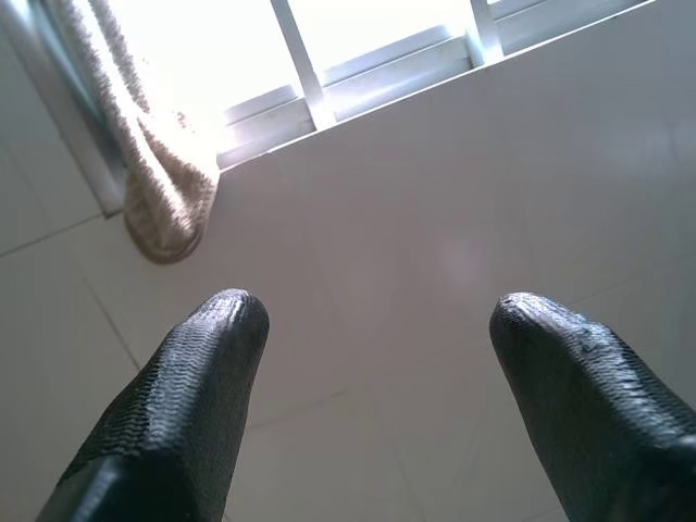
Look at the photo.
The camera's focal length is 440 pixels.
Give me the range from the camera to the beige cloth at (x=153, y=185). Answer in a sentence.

I'd say 0.323 m.

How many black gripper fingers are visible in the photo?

There are two black gripper fingers.

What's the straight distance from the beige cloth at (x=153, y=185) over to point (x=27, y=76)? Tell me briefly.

roughly 0.129 m

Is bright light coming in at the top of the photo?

Yes

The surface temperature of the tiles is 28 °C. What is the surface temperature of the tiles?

The surface temperature of the tiles is 28 °C.

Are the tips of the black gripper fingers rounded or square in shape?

Rounded

